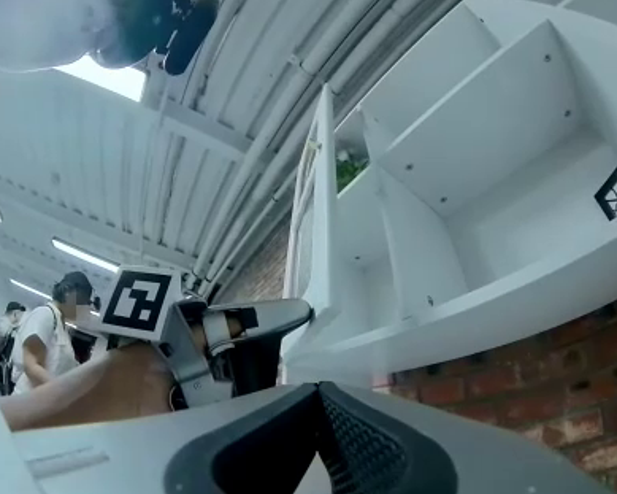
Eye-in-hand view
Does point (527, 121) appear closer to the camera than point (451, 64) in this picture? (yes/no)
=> Yes
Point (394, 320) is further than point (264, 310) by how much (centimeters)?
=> 34.0 cm
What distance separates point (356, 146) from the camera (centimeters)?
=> 73.1 cm
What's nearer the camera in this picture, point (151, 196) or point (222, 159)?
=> Point (222, 159)
